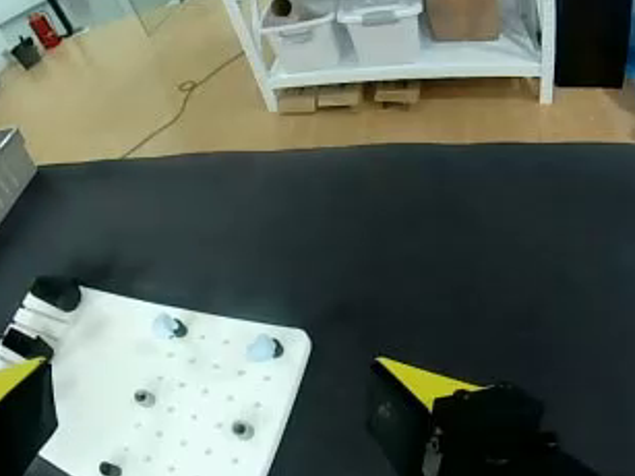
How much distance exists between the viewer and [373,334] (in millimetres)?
293

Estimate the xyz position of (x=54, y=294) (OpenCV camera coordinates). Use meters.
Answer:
(-0.231, 0.054, 0.338)

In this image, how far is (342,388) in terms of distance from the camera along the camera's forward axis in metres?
0.274

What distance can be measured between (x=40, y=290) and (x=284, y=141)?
141.2 cm

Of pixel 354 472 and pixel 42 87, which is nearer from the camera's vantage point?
pixel 354 472

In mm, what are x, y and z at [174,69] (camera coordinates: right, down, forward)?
(-812, -997, 2339)

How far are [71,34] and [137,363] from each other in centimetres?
458.0

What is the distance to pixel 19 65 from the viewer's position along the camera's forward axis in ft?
11.854

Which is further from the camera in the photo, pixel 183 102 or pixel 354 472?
pixel 183 102

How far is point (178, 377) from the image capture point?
0.294m

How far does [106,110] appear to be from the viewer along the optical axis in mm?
2245

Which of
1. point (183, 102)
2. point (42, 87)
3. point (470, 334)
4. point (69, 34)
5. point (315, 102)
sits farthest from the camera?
point (69, 34)

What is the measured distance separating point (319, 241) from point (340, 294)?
55mm

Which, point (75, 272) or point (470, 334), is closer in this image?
point (470, 334)

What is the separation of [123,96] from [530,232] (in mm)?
2519

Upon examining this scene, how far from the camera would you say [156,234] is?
40.2 cm

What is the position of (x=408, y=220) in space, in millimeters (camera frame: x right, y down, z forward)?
(73, -13, 346)

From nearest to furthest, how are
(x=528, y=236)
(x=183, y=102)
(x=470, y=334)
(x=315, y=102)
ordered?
(x=470, y=334) → (x=528, y=236) → (x=315, y=102) → (x=183, y=102)

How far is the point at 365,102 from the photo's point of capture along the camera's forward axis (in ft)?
5.618

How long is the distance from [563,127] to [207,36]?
2160mm

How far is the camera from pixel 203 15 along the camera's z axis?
280.2cm

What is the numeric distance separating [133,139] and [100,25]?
2449 millimetres

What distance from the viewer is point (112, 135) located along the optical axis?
205.3cm
